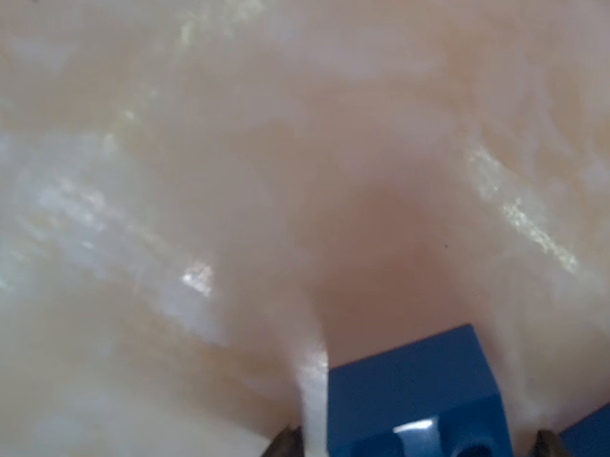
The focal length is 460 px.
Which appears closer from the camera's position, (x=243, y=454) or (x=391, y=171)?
(x=391, y=171)

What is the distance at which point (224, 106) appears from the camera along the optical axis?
80mm

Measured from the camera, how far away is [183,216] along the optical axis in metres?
0.09

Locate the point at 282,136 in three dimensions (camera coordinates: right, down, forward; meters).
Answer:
(-0.003, -0.015, 0.081)

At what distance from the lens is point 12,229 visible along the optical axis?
90 mm

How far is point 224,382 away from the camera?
10.1 centimetres

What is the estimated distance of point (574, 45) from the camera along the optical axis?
0.230 ft

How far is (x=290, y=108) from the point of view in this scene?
7.9 cm

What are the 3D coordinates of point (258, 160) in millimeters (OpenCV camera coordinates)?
(-7, -11, 83)

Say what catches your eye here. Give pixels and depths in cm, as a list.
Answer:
- blue brick [408,413]: 8.0 cm

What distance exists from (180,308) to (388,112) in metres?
0.05

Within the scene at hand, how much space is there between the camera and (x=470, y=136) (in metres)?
0.08

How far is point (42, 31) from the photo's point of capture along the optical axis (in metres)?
0.08

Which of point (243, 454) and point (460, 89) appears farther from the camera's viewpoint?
point (243, 454)

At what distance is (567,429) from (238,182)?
93 millimetres

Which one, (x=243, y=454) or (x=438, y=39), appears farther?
(x=243, y=454)
